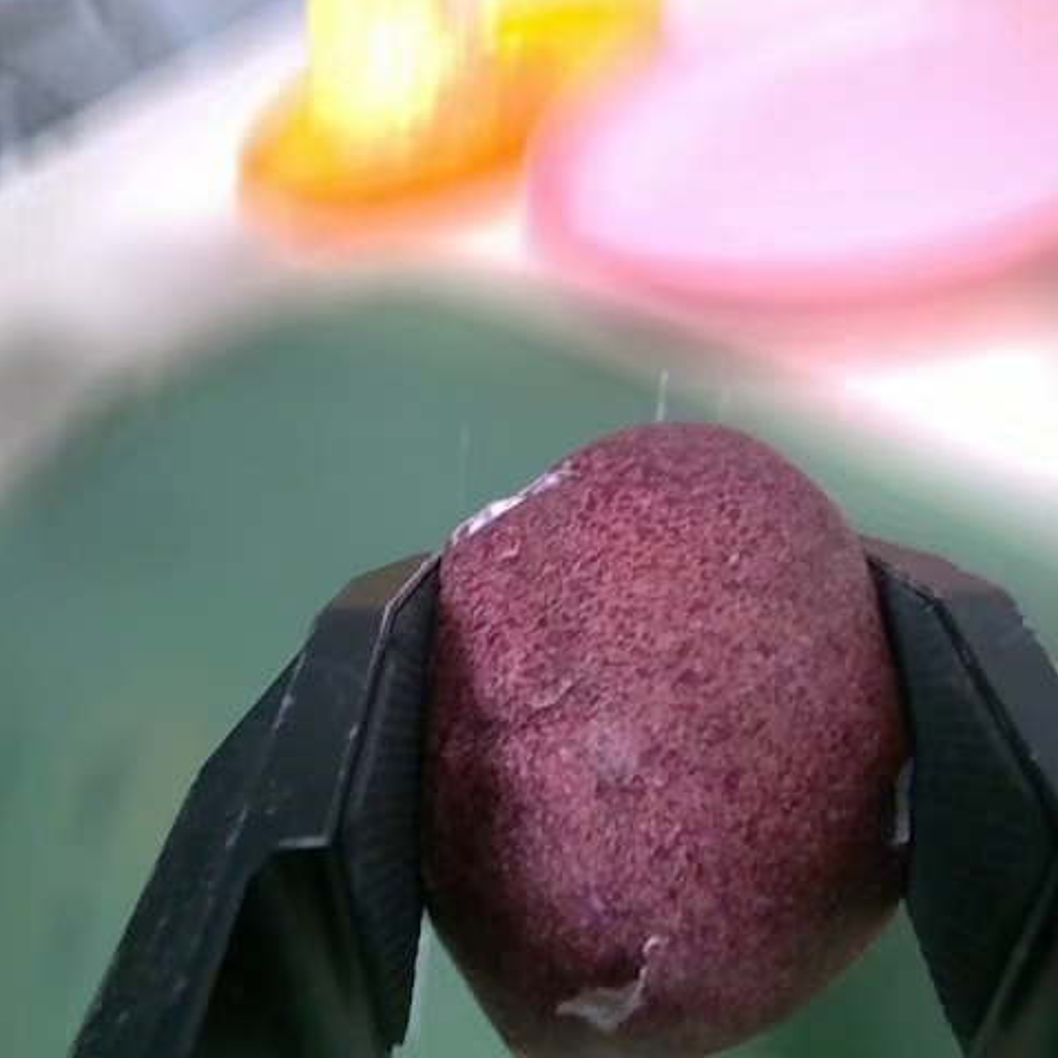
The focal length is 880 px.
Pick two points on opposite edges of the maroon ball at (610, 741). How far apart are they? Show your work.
Actual span ≈ 4.2 cm
Edges: (428, 741), (904, 741)
Span in the image = 904 − 428 = 476 px
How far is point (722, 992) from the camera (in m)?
0.069
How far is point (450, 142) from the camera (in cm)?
31.7
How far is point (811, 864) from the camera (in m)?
0.070
